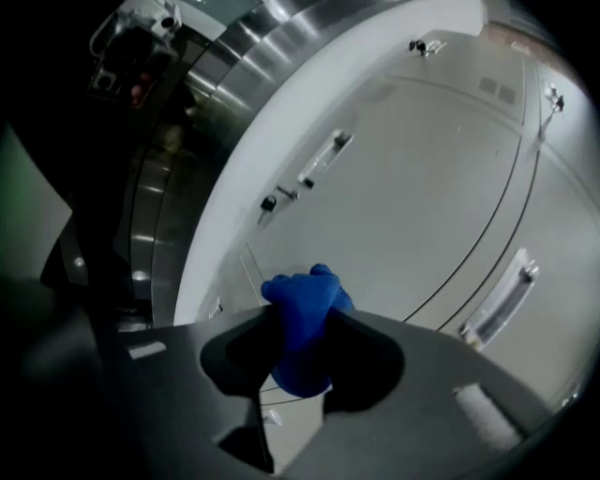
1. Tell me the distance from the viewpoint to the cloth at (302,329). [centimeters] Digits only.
7.4
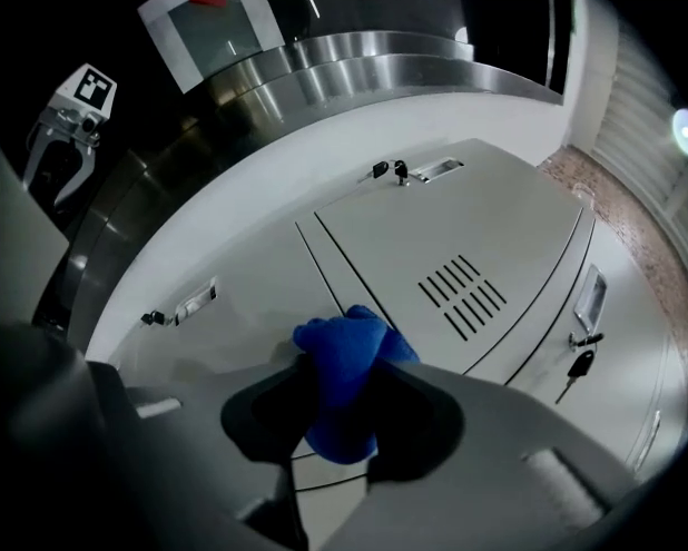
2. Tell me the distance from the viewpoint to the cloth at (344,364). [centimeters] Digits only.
7.6
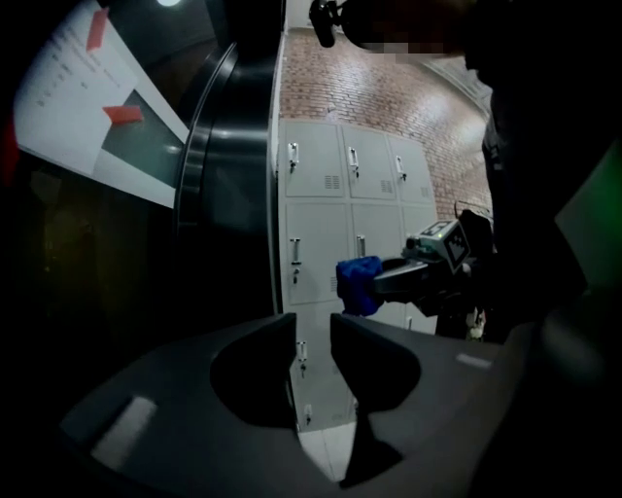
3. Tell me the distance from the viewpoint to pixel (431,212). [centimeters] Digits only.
68.2
